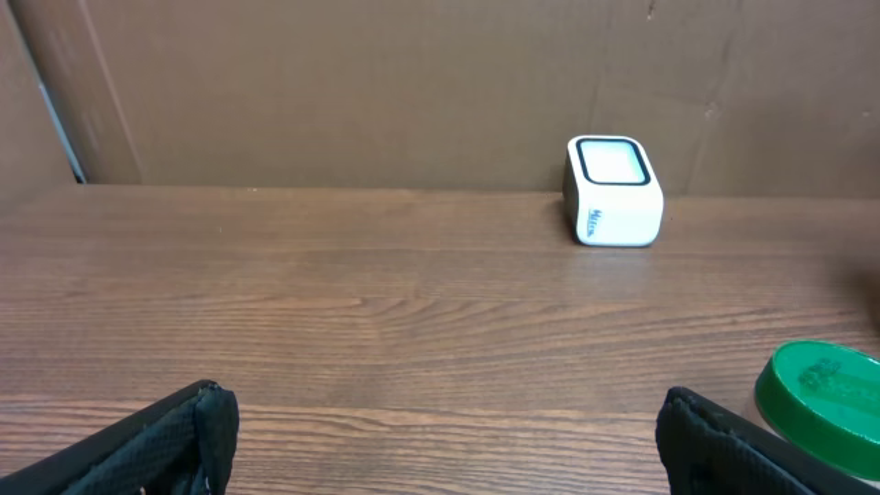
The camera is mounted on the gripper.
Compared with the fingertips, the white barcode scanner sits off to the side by 18 centimetres to the right.
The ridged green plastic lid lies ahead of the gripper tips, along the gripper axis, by 9 centimetres.
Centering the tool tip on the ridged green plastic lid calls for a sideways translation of 18 centimetres to the right.
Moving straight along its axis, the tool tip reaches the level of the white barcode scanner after 38 centimetres.
